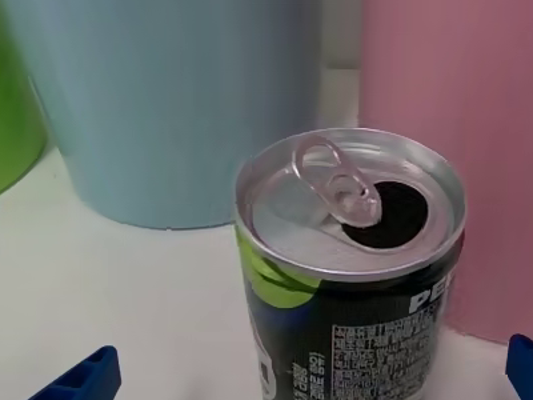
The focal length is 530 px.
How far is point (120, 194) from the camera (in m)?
0.254
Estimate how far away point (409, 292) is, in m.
0.104
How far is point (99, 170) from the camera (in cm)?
24.8
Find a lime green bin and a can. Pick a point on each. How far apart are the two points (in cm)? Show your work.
Lime green bin: pixel (19, 128), depth ≈ 29.7 cm
Can: pixel (348, 267), depth ≈ 10.2 cm
Gap across the image ≈ 18.2 cm
Depth gap = 29.7 − 10.2 = 19.5 cm
Total distance = √(gap across the image² + depth gap²) = √(18.2² + 19.5²) = 26.7 cm
